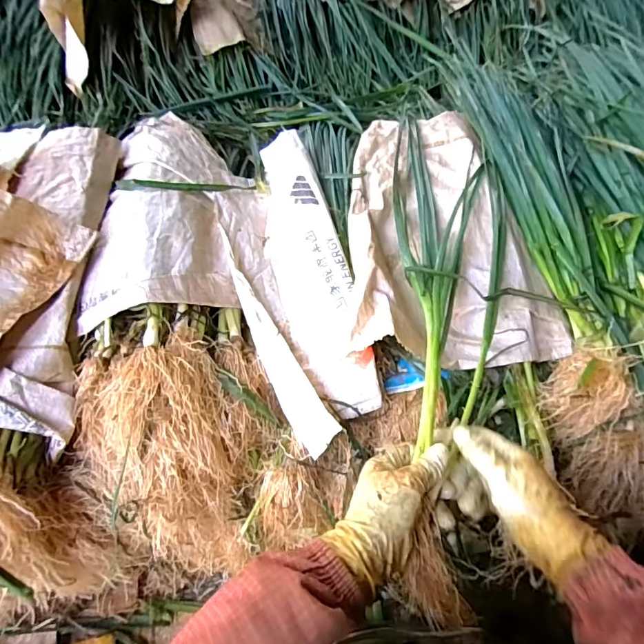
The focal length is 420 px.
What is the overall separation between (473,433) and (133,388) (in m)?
0.349

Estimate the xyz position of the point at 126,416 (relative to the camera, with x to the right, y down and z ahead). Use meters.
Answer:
(-0.204, 0.098, 0.438)

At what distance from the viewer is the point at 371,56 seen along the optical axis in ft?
3.094

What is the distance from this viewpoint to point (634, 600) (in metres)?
0.268

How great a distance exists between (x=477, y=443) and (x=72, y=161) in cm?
67.5

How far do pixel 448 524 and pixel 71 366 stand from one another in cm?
44.1

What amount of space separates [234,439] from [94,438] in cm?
15.1

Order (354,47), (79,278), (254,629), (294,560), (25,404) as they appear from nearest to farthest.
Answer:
(254,629)
(294,560)
(25,404)
(79,278)
(354,47)

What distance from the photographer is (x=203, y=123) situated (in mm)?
886

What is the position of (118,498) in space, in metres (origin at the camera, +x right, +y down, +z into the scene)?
(-0.214, 0.185, 0.440)

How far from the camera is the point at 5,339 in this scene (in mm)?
458

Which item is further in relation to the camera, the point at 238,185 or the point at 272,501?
the point at 238,185

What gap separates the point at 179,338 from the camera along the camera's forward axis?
48.7cm

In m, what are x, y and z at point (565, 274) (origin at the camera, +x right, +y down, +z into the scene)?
(0.322, -0.064, 0.557)

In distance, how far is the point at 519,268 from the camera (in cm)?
54.8

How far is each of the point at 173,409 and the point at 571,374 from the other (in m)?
0.438

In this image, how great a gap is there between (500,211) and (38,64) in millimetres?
988

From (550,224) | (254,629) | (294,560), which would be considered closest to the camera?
(254,629)

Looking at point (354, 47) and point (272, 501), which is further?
point (354, 47)

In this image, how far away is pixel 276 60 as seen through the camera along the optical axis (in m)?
0.931

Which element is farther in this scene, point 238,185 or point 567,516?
point 238,185

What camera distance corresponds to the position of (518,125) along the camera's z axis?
658mm

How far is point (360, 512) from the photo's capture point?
33.4 centimetres
